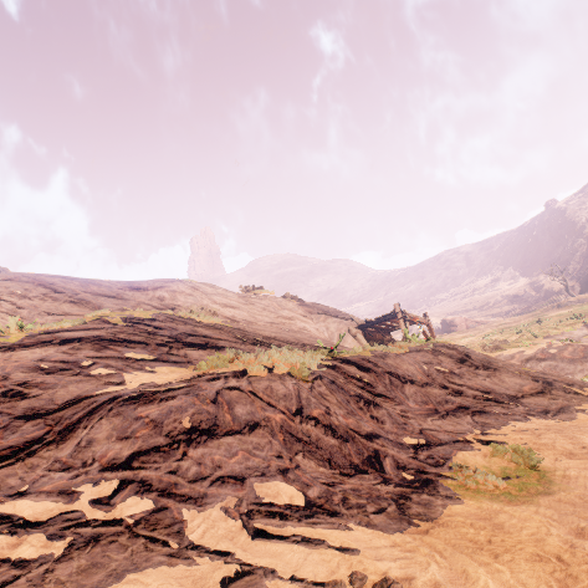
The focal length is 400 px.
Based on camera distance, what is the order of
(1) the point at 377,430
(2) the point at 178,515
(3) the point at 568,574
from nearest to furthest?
1. (3) the point at 568,574
2. (2) the point at 178,515
3. (1) the point at 377,430

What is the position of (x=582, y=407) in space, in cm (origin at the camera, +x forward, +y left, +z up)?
(905, -622, -246)

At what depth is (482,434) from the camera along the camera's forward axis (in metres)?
6.28

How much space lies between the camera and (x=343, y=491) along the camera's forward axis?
163 inches

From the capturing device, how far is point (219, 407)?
4728mm

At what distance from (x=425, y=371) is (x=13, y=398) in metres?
7.70

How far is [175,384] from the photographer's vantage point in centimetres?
532

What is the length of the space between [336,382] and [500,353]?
20.1 metres

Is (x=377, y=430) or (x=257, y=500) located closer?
(x=257, y=500)

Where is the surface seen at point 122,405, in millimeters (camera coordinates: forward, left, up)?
(4784, 2113, -1377)

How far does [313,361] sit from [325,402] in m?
1.16

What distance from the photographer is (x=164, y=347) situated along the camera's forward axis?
8.11 meters

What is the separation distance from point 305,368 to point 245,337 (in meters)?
4.88

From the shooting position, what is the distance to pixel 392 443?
5.43 metres

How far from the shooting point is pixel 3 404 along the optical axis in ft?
16.9

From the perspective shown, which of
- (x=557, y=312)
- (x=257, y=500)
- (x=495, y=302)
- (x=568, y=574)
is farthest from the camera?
(x=495, y=302)

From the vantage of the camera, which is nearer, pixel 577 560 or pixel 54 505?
pixel 577 560

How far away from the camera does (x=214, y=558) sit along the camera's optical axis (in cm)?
287

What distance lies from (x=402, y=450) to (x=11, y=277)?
1272cm

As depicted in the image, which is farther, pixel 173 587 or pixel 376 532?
pixel 376 532

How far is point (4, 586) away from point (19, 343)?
582 centimetres

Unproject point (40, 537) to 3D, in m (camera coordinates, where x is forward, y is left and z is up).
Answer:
(2.95, 1.93, -1.85)

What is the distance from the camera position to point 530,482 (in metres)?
4.67
